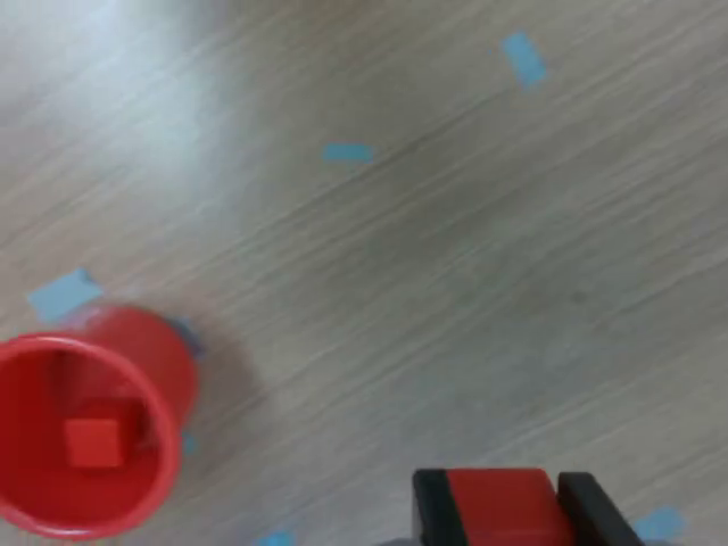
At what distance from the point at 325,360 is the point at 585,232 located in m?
0.15

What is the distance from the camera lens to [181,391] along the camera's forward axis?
0.32 m

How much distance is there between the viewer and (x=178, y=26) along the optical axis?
0.32 m

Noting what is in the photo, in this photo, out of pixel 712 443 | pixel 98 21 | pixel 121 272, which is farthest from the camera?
pixel 712 443

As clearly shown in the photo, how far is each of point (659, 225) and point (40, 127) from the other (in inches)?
11.86

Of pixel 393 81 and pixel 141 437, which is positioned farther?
pixel 141 437

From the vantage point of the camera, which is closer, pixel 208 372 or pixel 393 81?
pixel 393 81

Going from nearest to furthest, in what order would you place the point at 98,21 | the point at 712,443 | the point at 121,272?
the point at 98,21 → the point at 121,272 → the point at 712,443

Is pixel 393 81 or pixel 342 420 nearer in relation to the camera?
pixel 393 81

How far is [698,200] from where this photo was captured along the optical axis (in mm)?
341

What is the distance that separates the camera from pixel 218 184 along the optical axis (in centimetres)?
33.8

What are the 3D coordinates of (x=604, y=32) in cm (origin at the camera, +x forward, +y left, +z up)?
(32.1, -11.0, 11.1)

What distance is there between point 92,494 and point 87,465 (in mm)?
17

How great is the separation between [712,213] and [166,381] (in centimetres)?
27.0

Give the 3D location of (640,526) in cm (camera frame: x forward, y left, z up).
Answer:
(38.8, -15.3, -13.9)

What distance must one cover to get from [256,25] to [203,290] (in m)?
0.13

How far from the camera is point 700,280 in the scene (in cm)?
35.2

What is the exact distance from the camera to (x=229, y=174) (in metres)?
0.34

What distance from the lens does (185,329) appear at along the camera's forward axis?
0.36m

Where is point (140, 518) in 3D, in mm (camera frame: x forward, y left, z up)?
(301, 95, -104)

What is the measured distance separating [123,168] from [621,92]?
0.24 metres

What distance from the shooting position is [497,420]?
1.217 feet

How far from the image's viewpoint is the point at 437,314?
35.6cm
